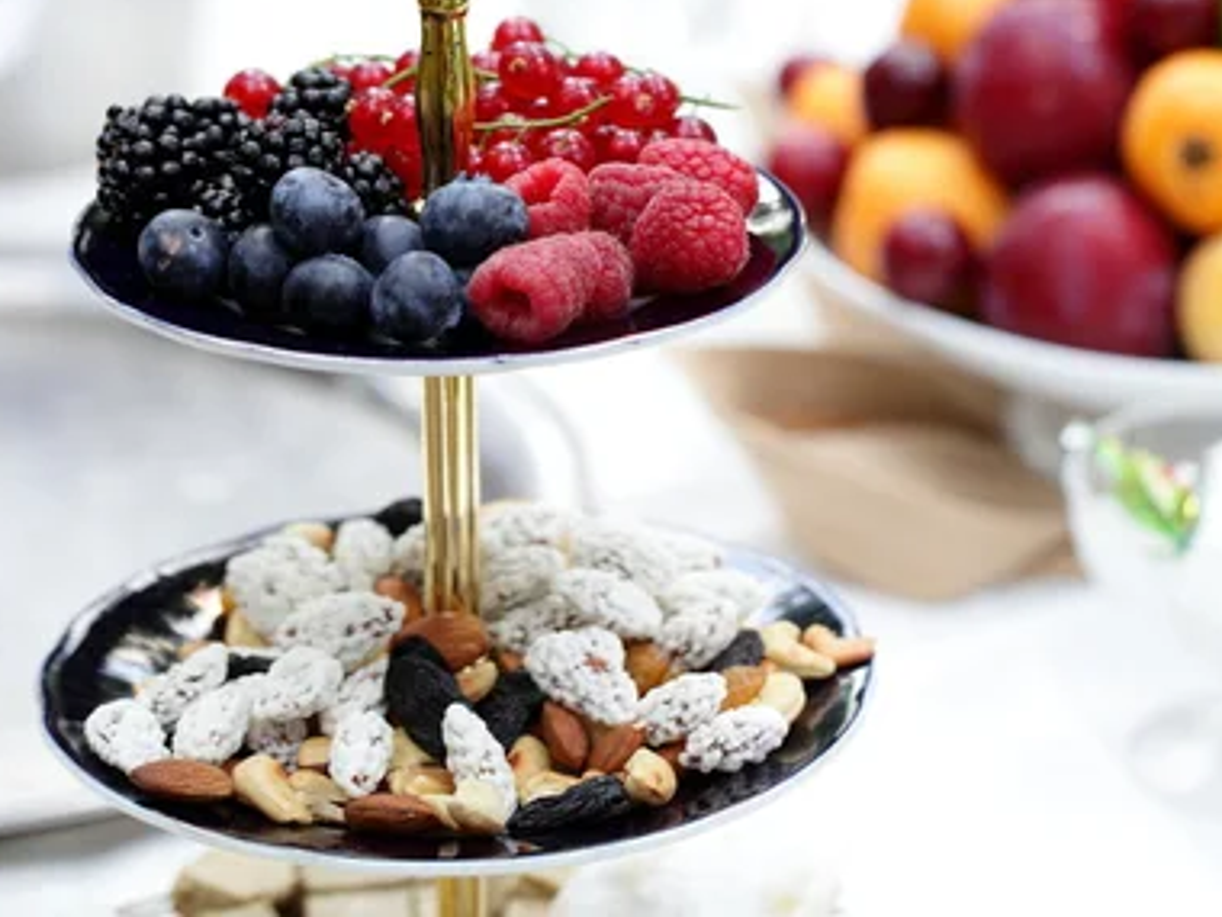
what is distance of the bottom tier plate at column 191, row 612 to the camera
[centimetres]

87.2 cm or so.

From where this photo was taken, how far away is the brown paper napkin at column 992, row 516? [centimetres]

108.3 cm, roughly.

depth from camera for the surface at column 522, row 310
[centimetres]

Its depth is about 76.3 cm.

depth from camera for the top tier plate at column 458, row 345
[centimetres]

76.7 cm or so.

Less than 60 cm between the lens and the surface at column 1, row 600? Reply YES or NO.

NO

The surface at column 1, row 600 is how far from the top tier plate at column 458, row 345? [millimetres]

Roughly 357 mm.

